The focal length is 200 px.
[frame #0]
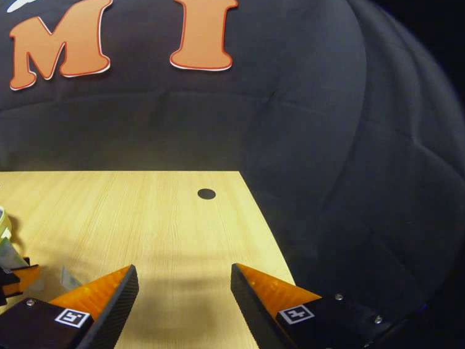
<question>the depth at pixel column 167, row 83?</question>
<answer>456 mm</answer>
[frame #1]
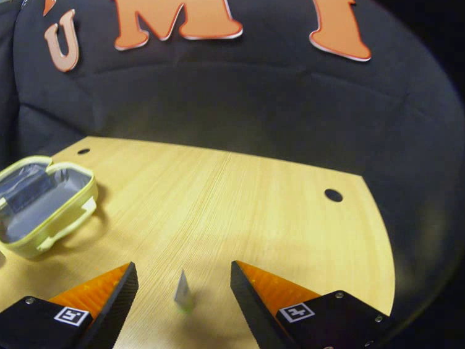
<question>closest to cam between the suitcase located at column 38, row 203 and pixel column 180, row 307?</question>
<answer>pixel column 180, row 307</answer>
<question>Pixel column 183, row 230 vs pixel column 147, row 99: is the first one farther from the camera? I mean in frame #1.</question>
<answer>no</answer>
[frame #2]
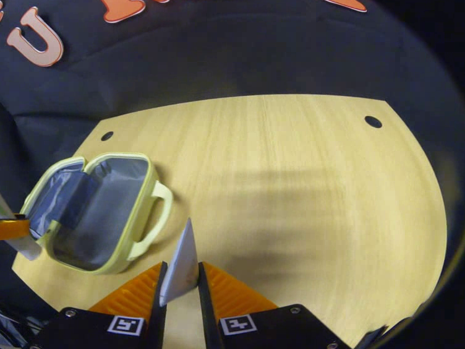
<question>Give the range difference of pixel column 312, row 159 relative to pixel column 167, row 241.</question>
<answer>83 mm</answer>
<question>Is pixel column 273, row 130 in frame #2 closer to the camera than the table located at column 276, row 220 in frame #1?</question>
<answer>no</answer>
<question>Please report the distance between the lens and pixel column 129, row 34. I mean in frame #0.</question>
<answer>329 mm</answer>
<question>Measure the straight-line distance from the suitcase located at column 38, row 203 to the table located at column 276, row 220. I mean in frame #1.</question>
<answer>591 mm</answer>
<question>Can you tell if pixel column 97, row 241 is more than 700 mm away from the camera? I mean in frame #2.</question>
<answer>no</answer>
